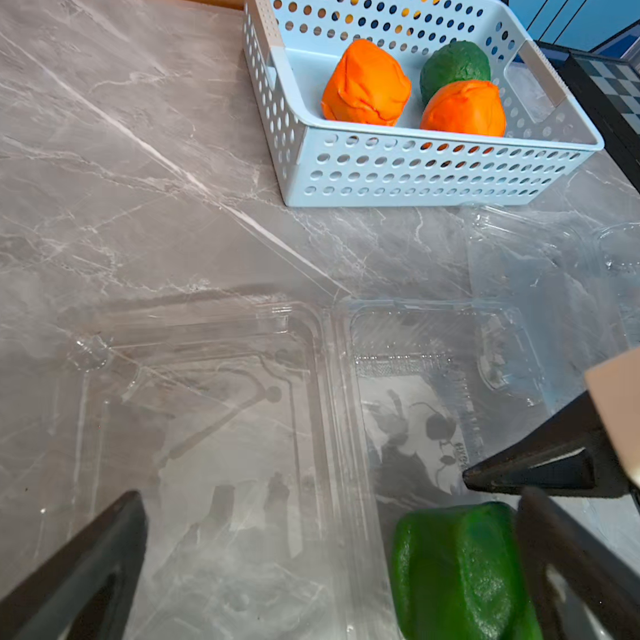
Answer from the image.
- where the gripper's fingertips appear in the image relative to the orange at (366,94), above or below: Below.
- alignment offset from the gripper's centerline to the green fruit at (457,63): Go 5 inches to the right and 4 inches up.
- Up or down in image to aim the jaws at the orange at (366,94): Up.
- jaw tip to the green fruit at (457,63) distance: 16 inches.
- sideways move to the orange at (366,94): 1 inch right.
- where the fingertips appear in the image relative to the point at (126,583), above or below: Above.
